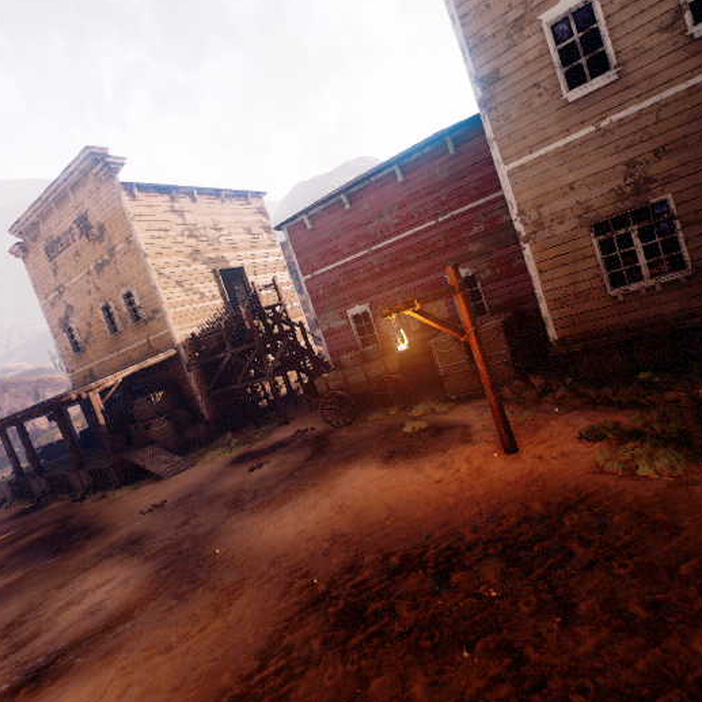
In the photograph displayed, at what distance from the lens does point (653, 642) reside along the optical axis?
3313mm

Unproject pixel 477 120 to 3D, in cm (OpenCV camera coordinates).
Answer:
(349, -636, 1161)

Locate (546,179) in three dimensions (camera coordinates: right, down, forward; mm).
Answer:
(3999, -3502, 8571)

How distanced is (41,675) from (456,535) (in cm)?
578

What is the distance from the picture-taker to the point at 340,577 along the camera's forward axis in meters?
5.71

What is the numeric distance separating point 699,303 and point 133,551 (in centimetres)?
1215

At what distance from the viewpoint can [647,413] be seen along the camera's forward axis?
702 cm

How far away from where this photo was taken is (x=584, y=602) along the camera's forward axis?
3.89 metres

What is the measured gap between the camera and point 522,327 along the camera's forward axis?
1222 centimetres

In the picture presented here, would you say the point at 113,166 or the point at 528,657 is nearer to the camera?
the point at 528,657

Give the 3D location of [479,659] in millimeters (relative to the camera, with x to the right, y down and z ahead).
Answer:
(1120, 2651, 3768)

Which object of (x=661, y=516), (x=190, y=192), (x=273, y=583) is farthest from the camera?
(x=190, y=192)

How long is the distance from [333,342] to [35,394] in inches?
2110

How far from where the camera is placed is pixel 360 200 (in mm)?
14234

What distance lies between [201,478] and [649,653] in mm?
12087

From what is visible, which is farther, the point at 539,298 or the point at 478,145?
the point at 478,145

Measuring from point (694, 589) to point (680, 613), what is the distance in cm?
29

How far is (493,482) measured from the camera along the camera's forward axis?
6.66 meters

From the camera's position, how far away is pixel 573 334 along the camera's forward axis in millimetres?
9048

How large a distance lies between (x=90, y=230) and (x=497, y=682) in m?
22.0

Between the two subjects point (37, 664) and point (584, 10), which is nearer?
point (37, 664)

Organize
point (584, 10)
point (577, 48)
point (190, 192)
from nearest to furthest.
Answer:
point (577, 48) < point (584, 10) < point (190, 192)

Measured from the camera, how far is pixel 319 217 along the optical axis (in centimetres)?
1527
